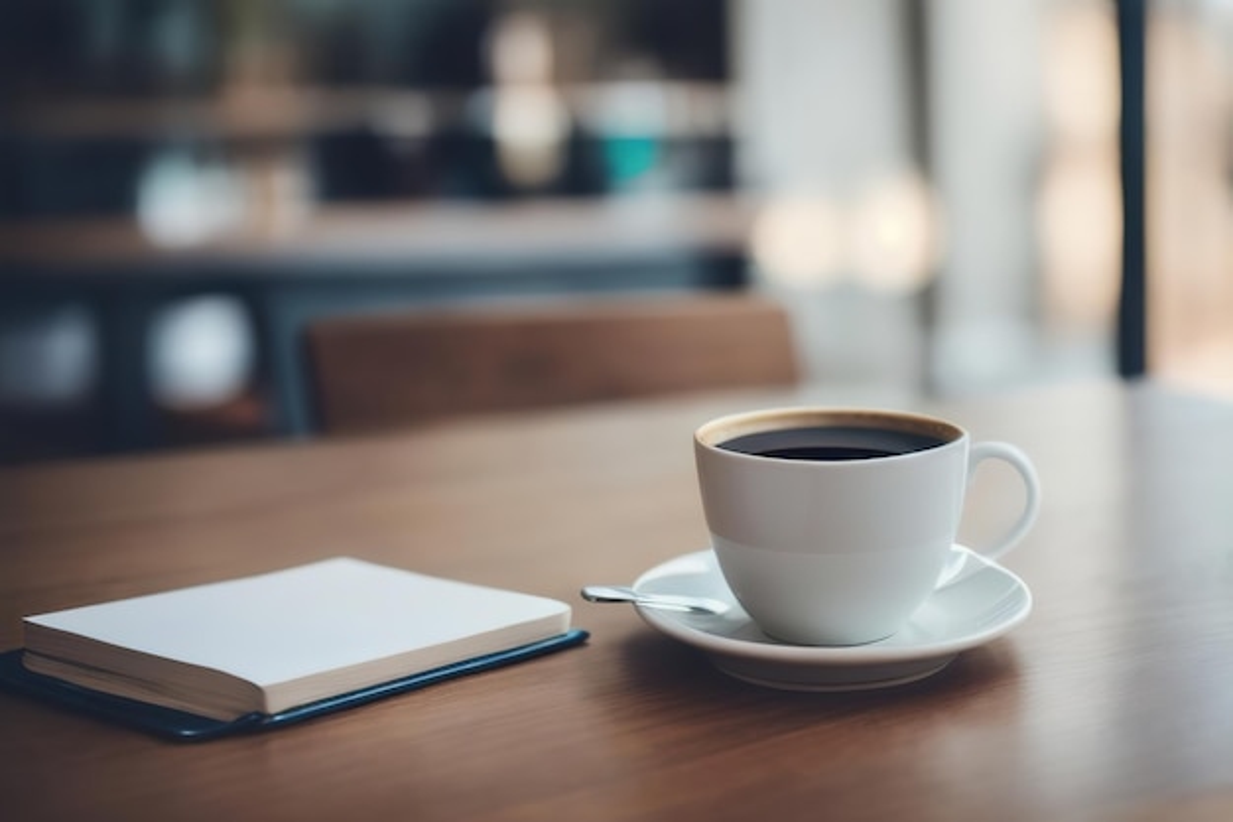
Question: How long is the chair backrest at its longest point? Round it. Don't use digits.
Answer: Thirty-five centimetres

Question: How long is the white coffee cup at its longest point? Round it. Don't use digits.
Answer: Twelve centimetres

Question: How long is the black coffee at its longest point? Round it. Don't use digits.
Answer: Nine centimetres

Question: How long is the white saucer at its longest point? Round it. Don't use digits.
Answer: Fourteen centimetres

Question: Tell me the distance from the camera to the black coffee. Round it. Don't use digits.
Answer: Eighty-three centimetres

